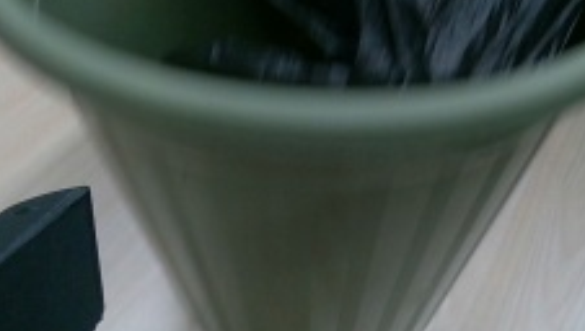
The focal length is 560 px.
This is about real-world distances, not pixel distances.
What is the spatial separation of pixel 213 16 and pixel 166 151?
0.165m

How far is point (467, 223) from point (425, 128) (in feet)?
0.226

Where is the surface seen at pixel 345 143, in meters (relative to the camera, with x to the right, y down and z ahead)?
(0.011, -0.005, 0.117)

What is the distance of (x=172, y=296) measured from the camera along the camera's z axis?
30.6 cm

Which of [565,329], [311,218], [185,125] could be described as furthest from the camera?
[565,329]

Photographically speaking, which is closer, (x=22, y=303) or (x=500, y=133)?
(x=22, y=303)

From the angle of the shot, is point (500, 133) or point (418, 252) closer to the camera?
point (500, 133)

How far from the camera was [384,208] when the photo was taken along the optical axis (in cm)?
15.2

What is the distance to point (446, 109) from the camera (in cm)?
11.7

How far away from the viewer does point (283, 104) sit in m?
0.115

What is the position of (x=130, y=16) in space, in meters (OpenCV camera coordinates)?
(-0.073, -0.067, 0.258)

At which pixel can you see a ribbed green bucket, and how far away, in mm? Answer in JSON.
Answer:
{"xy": [342, 234], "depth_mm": 162}

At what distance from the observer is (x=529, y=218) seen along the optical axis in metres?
0.336

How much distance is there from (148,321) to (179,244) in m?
0.121

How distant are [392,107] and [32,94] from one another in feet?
1.207

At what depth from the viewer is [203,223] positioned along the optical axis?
0.171 m

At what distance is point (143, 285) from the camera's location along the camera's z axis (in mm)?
311

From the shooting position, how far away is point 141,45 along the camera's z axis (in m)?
0.267
